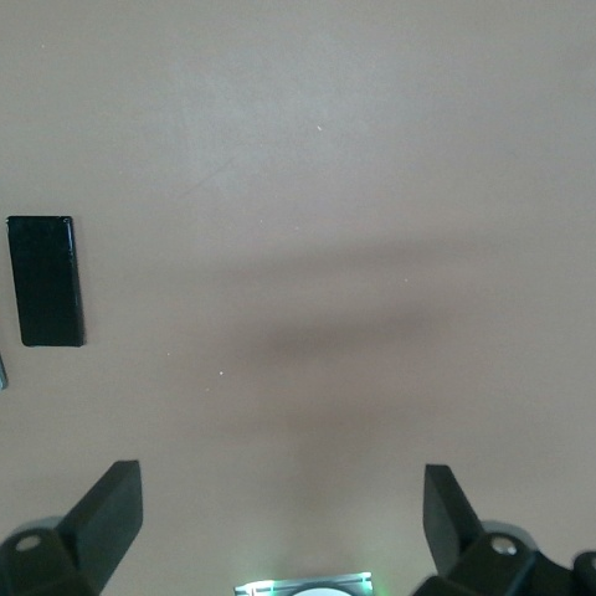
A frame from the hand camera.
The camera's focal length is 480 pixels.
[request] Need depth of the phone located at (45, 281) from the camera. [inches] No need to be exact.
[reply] Approximately 22 in.
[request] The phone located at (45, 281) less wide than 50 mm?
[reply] No.
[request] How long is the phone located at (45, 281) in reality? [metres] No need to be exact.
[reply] Approximately 0.16 m.
